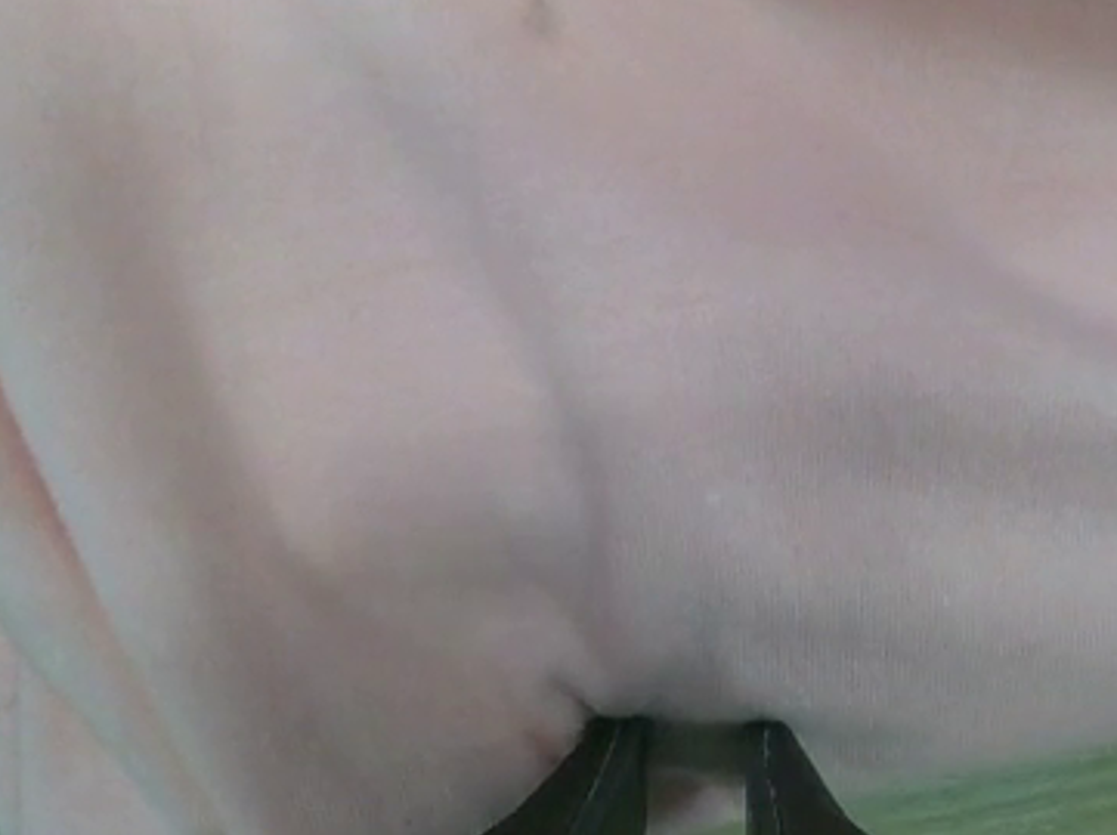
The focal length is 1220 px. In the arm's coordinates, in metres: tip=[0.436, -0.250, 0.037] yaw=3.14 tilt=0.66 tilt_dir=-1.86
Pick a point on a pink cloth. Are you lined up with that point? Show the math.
Pink cloth: pixel (942, 304)
Spot straight below the gripper: (689, 748)
Offset right in the image ≈ 0.027 m
Offset up in the image ≈ 0.053 m
Image right, in the arm's axes = (cos(yaw), sin(yaw)) = (cos(3.14), sin(3.14)) = (-1.000, 0.002)
Image up, in the arm's axes = (-sin(yaw), cos(yaw)) = (-0.002, -1.000)
Move = offset right × image right + offset up × image up = 0.027 × (-1.000, 0.002) + 0.053 × (-0.002, -1.000) = (-0.027, -0.053) m
Goal = tip + move = (0.436, -0.250) + (-0.027, -0.053) = (0.409, -0.303) m
Distance to move = √((-0.027)² + (-0.053)²) = 0.059 m
Lined up (within 0.02 m)? 0.059 ≥ 0.02, so no
